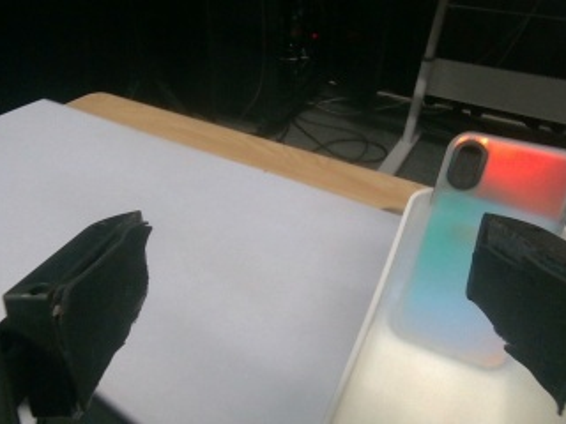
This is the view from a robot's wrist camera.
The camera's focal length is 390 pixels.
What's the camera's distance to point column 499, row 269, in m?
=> 0.084 m
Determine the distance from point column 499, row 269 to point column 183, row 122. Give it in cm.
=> 54.1 cm
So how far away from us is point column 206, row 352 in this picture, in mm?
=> 266 mm
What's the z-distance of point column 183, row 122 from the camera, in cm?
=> 56.7 cm
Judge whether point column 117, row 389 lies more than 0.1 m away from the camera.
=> yep
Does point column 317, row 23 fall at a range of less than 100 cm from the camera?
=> nope
